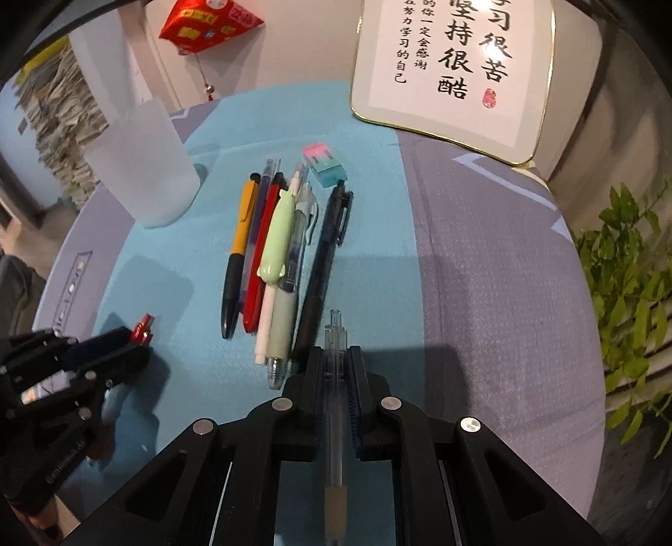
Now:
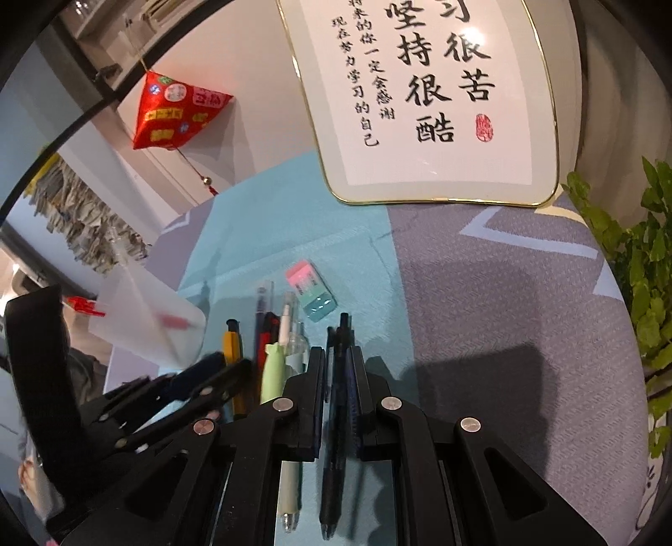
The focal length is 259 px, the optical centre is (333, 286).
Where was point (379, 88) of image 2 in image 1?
[421, 46]
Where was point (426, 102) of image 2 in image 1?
[453, 67]
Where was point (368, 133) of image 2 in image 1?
[400, 73]
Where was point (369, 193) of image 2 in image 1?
[384, 116]
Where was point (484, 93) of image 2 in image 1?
[498, 77]
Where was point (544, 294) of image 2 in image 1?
[514, 214]
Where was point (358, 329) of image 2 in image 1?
[366, 196]
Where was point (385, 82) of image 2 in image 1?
[428, 44]
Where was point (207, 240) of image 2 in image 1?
[209, 127]
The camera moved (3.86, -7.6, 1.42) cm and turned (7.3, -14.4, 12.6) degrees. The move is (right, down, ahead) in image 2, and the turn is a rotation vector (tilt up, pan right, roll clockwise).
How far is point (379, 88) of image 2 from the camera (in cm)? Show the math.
Match in image 1: (421, 46)
Lens distortion: too large to triangulate
Estimated depth ≈ 14.5 cm
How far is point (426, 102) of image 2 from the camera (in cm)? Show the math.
Match in image 1: (453, 67)
Lens distortion: too large to triangulate
Estimated depth ≈ 13.7 cm
